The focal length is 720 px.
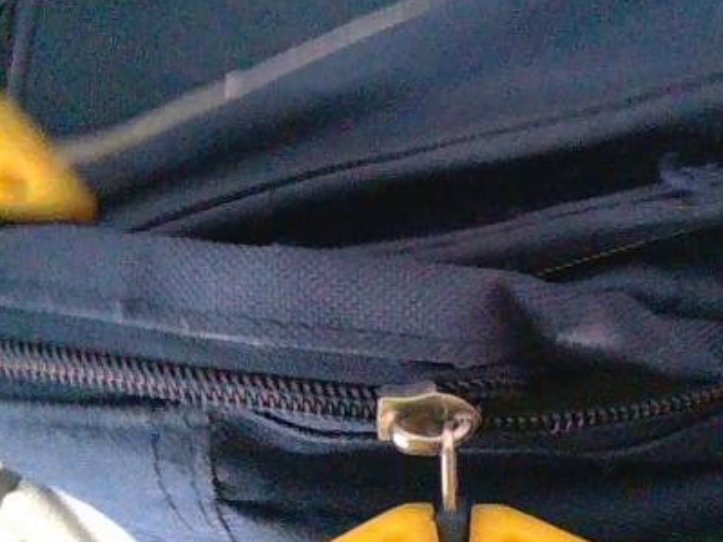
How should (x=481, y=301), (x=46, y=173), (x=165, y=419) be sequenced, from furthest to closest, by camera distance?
(x=46, y=173) > (x=165, y=419) > (x=481, y=301)

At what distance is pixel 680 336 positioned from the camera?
4.22 inches

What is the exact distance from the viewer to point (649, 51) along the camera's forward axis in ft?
0.413

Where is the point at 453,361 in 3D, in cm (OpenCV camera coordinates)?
(1.3, 1.3, 9.8)

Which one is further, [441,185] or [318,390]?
[441,185]

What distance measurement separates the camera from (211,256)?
10.7 cm

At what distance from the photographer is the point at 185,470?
12.3 cm

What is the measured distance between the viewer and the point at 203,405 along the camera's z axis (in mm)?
113

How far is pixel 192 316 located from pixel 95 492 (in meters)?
0.051

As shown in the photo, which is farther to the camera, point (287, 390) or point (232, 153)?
point (232, 153)

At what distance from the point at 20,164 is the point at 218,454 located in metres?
0.072

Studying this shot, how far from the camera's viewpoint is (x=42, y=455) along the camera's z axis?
13.4 cm

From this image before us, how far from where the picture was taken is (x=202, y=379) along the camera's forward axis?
0.363 feet

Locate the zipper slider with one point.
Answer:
[426,417]

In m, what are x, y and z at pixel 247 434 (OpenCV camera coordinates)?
(-0.018, 0.027, 0.119)

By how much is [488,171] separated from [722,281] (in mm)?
46

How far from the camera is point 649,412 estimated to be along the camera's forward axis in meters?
0.108

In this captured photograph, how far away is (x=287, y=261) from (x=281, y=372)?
17 mm
